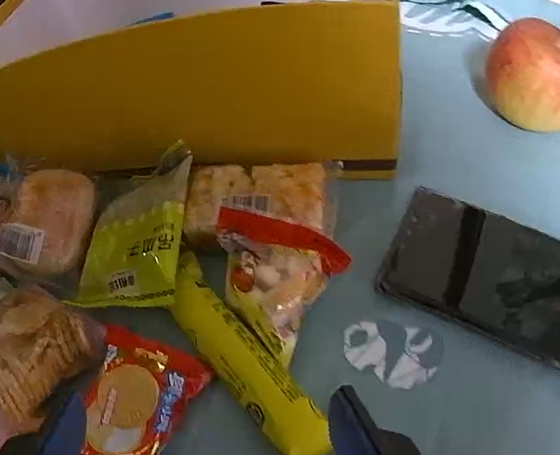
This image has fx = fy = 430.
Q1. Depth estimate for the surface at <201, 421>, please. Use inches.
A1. The depth of the surface at <201, 421> is 7.5in.

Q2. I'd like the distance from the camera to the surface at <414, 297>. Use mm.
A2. The z-distance from the camera to the surface at <414, 297> is 207mm.

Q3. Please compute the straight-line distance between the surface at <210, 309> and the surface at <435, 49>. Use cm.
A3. Between the surface at <210, 309> and the surface at <435, 49>, the distance is 29.2cm.

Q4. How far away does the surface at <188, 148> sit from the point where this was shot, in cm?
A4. From the viewpoint of this photo, the surface at <188, 148> is 25.1cm away.

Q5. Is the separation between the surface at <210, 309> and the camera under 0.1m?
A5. no

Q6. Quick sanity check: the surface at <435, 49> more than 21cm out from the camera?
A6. yes

